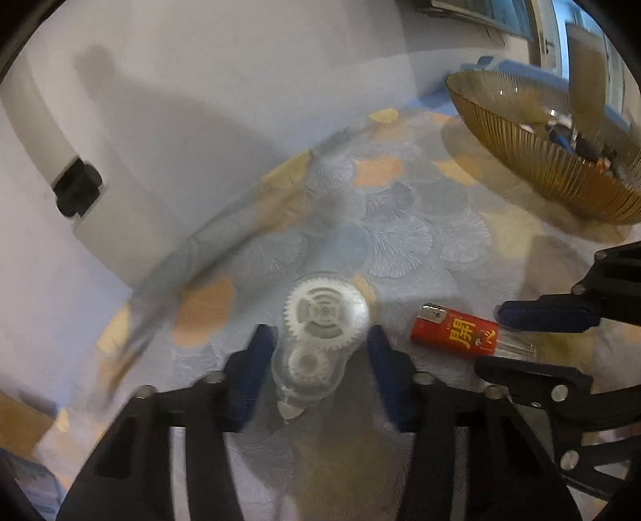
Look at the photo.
In this picture, how far from the camera is the spot at pixel column 112, row 315 (cm)? Answer in JSON.
Answer:
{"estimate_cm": 20}
In this picture, how far from the camera is the spot at pixel column 314, row 200 (cm)? Answer in JSON.
Answer:
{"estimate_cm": 20}
In this picture, how far from the camera is the spot at pixel column 220, row 402 (cm)? Answer in JSON.
Answer:
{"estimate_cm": 7}
In this picture, how far from the camera is the spot at pixel column 418, row 307 (cm)? Answer in JSON.
Answer:
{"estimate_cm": 13}
In this picture, how far from the camera is the spot at pixel column 393, row 370 (cm)? Answer in JSON.
Answer:
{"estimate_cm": 8}
In this picture, how far from the camera is the spot at pixel column 142, row 418 (cm)? Answer in JSON.
Answer:
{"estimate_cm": 5}
Give an estimate of the distance between the spot at pixel column 418, row 307 and the spot at pixel column 393, row 370. (in cm) Answer in JSON.
Answer:
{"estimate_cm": 5}
